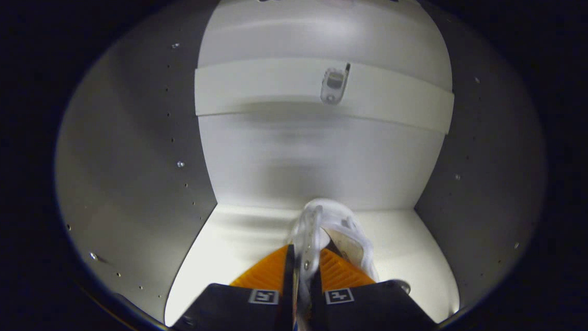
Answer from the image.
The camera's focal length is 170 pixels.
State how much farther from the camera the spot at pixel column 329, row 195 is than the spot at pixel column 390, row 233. The gap is 7.5cm.
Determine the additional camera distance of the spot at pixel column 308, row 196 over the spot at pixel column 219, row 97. Close to 7.6cm.
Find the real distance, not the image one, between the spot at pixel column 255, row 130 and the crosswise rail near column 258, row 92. Close to 6.5cm.
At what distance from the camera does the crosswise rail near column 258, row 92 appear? 21.8cm.
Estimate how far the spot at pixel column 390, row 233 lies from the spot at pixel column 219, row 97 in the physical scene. Just about 35.7cm.
